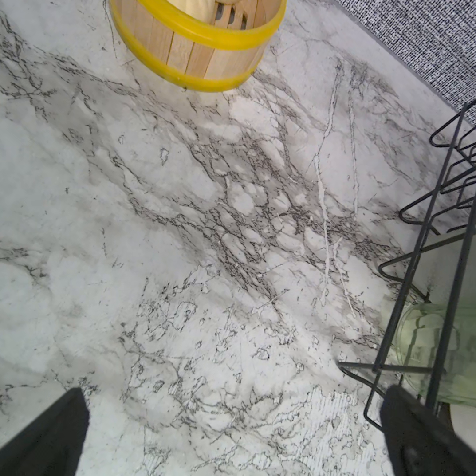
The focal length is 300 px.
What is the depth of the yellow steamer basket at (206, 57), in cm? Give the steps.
Physical size ≈ 14.9 cm
Edge pixels: (116, 26), (278, 26)
Size in pixels = 278 − 116 = 162 px
Depth = focal length × physical size / size in pixels = 300 × 14.9 / 162 = 27.6 cm
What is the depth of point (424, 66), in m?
0.483
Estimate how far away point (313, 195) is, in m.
0.324
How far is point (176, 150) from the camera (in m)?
0.276
